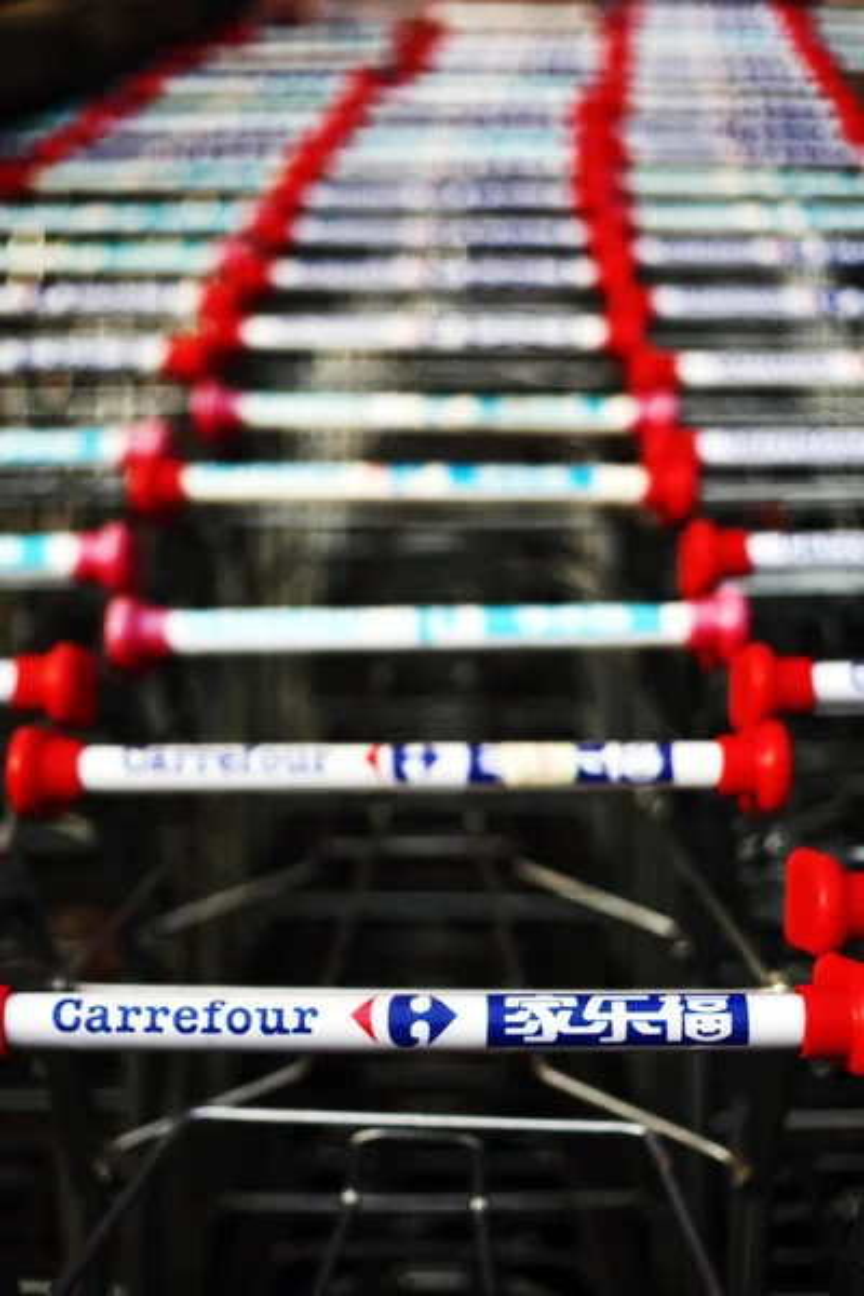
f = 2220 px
Query: Would the red plastic end cap seen at (821, 903) go between two walls 0.08 ft apart? Return a boolean.
Result: False
Query: Range to the red plastic end cap seen at (821, 903)? Roughly is fine.
Result: 4 ft.
